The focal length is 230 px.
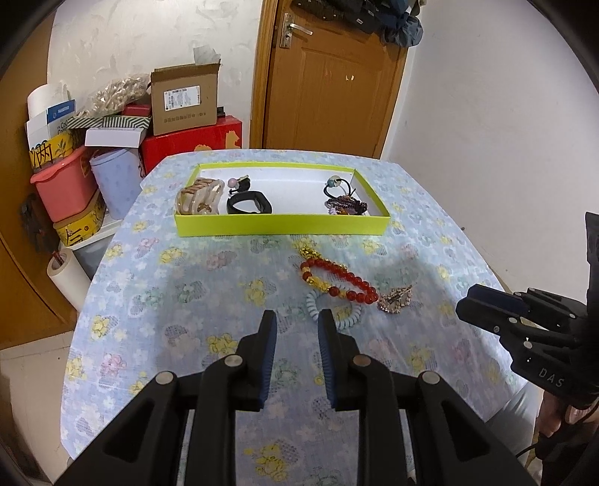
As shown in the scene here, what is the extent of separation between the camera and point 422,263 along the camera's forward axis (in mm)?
281

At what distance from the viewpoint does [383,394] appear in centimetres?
5.8

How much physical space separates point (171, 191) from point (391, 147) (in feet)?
5.019

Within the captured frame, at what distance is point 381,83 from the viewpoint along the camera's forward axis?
995 millimetres

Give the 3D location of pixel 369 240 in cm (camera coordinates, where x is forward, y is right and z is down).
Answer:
(30.2, 10.0, -2.2)

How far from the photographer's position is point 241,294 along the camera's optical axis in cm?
21.7

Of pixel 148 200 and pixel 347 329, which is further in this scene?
pixel 148 200

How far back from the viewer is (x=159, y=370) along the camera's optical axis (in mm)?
150

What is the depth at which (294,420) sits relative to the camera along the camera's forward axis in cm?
14.1

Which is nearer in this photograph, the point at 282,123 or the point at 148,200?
the point at 148,200

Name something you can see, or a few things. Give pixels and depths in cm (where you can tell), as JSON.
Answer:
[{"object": "green tray", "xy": [281, 224], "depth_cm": 27.1}, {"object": "pale blue coil hair tie", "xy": [344, 314]}, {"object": "sparkly hair clip", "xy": [396, 299], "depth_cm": 22.4}, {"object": "black band", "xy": [248, 203]}, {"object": "red bead bracelet", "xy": [337, 282]}]

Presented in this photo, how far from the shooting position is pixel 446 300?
24.0 centimetres

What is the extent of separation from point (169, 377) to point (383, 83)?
1.526 metres

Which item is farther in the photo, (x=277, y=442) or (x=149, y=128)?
(x=149, y=128)

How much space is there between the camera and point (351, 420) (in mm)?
143

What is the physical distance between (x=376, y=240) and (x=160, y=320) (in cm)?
27.9

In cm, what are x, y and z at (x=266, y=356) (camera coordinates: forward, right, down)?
(8.3, -1.2, 3.9)

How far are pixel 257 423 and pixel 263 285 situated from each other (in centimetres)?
13.2
